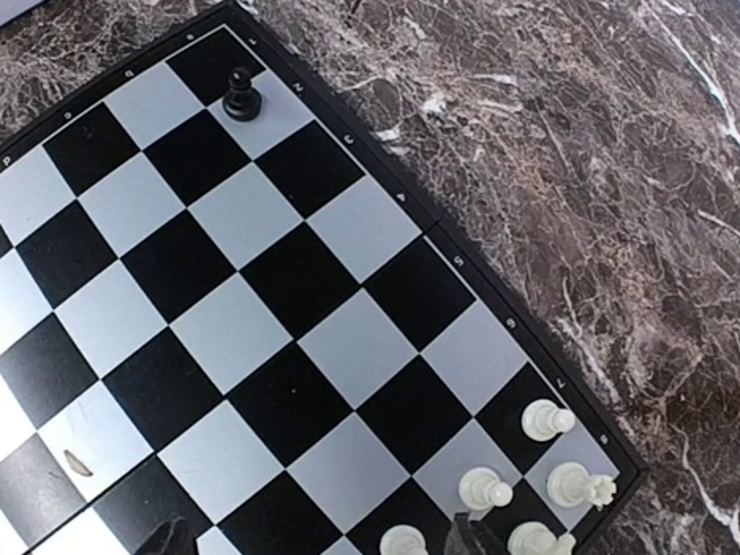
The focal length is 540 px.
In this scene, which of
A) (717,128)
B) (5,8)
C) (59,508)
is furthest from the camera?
(717,128)

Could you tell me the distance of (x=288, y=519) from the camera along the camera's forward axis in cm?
17.2

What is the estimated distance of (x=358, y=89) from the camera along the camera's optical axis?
0.785 ft

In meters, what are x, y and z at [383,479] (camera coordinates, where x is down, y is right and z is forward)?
(0.071, 0.006, 0.182)

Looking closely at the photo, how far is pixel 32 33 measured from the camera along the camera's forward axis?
217 millimetres

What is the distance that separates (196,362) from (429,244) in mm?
97

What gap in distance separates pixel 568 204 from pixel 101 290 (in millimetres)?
205

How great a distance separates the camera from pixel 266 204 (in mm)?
199

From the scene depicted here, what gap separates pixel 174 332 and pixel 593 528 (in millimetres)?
180

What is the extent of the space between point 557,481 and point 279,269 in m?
0.132

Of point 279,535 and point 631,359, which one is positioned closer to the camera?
point 279,535

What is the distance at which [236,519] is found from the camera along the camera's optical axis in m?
0.168

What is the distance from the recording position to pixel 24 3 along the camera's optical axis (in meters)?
0.212

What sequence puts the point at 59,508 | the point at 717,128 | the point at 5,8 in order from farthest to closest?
1. the point at 717,128
2. the point at 5,8
3. the point at 59,508

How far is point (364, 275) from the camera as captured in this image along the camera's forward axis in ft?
0.655

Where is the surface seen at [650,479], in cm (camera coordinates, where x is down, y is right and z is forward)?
(9.3, 13.2, 21.9)

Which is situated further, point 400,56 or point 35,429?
point 400,56

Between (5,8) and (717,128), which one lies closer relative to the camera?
(5,8)

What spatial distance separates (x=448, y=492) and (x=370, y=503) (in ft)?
0.094

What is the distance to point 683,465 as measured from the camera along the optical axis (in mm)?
224

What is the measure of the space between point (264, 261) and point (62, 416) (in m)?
0.093

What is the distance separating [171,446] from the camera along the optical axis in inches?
6.71

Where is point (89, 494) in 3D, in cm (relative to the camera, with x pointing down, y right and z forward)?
(7.6, -9.6, 16.0)
